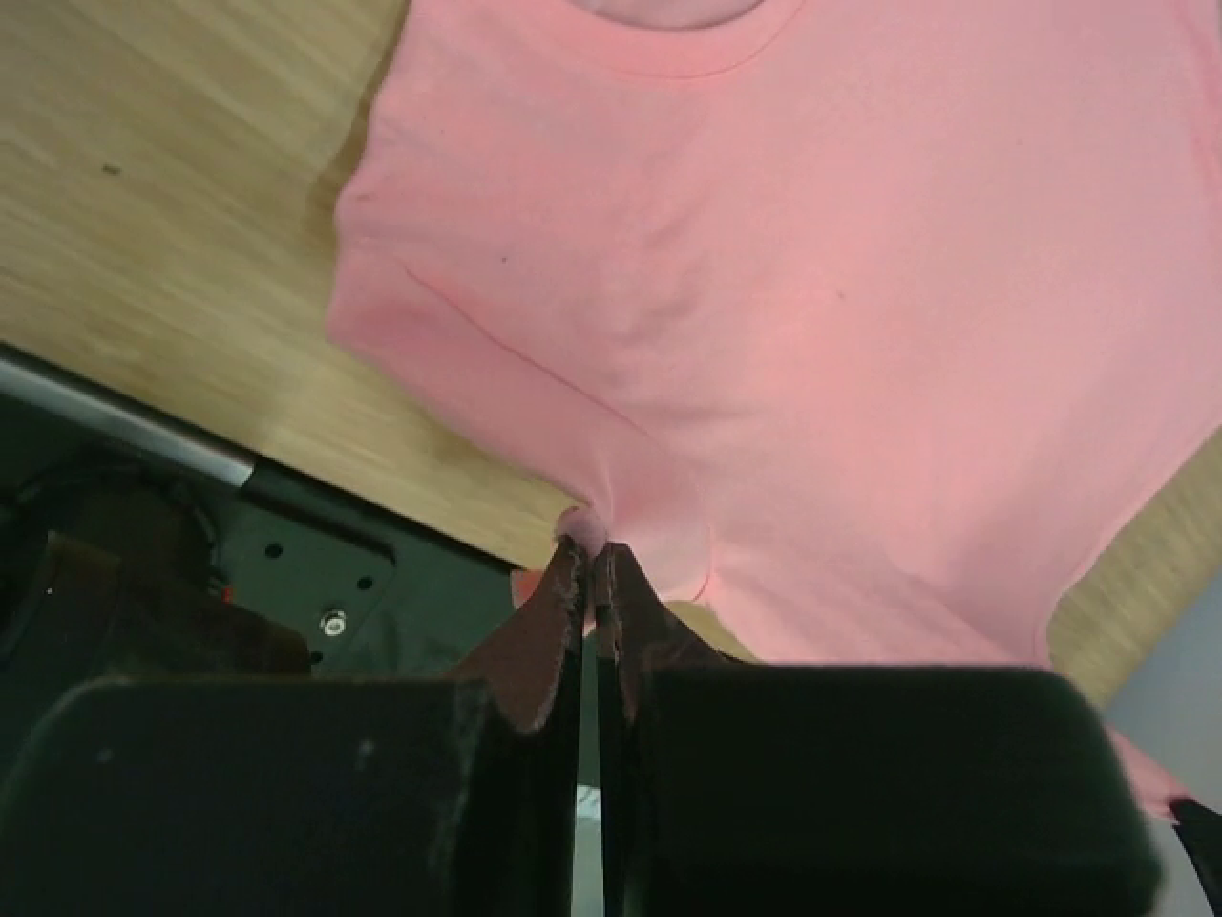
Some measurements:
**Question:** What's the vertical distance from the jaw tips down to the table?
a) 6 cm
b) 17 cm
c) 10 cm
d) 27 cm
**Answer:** b) 17 cm

